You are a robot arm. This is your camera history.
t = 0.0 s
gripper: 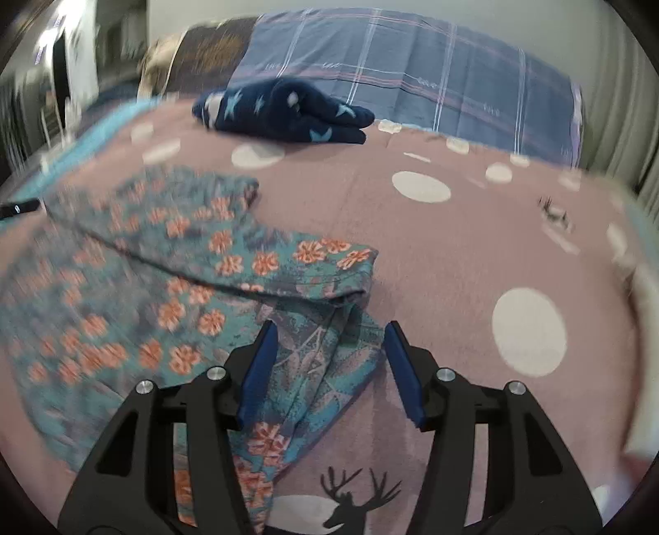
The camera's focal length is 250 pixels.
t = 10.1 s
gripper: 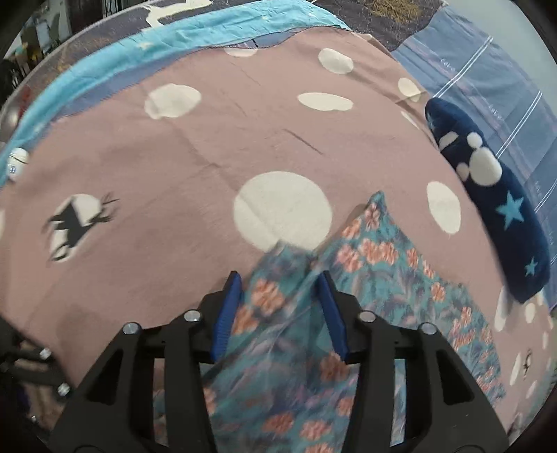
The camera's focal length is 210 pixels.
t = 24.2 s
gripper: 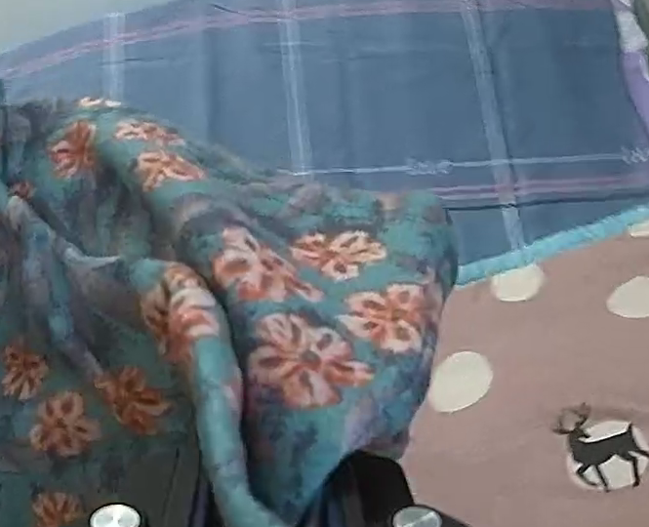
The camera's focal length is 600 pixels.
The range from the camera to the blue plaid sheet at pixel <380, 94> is 0.935 m.
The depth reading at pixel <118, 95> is 0.951 m.
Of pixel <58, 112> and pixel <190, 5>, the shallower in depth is pixel <58, 112>.
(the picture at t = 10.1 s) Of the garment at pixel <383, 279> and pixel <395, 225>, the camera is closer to the garment at pixel <383, 279>.
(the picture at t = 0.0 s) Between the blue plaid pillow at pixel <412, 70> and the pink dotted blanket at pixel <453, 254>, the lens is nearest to the pink dotted blanket.
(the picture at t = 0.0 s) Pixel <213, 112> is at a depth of 0.381 m.
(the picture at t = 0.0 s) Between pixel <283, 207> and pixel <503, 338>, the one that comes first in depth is pixel <503, 338>.
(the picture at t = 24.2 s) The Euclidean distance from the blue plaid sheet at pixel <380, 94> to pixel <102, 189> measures 0.840 m.
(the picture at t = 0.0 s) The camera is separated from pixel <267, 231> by 0.182 m.
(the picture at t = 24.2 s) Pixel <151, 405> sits 0.128 m from the camera.
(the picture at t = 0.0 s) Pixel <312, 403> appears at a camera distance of 0.102 m.
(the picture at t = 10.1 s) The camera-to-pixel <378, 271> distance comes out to 0.134 m.
